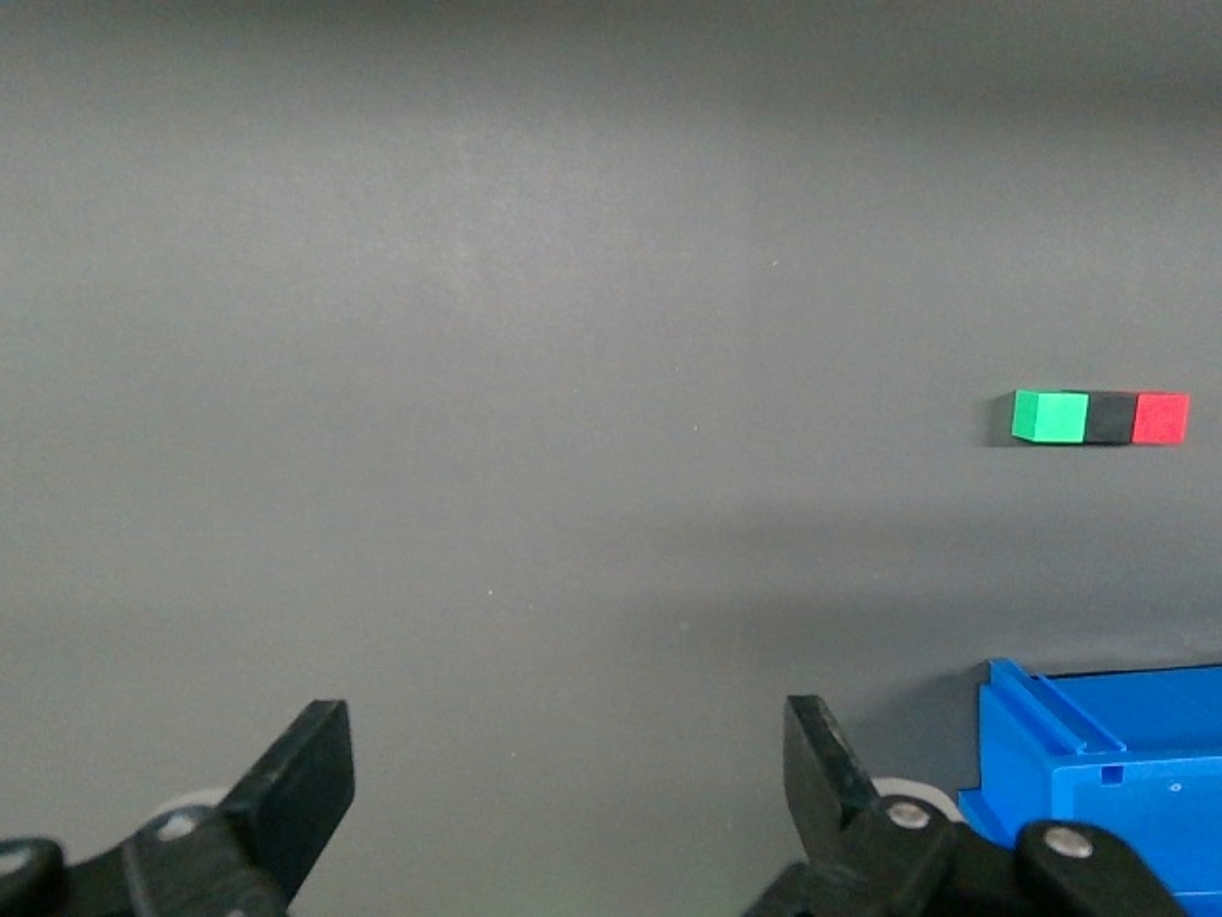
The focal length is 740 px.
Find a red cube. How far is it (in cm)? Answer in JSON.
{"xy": [1159, 425], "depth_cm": 53.6}
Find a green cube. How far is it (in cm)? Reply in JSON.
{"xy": [1045, 415], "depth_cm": 53.4}
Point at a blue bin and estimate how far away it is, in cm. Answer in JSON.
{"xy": [1117, 753], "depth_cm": 46.7}
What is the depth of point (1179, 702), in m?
0.54
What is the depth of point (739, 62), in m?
0.52
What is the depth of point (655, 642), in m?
0.60
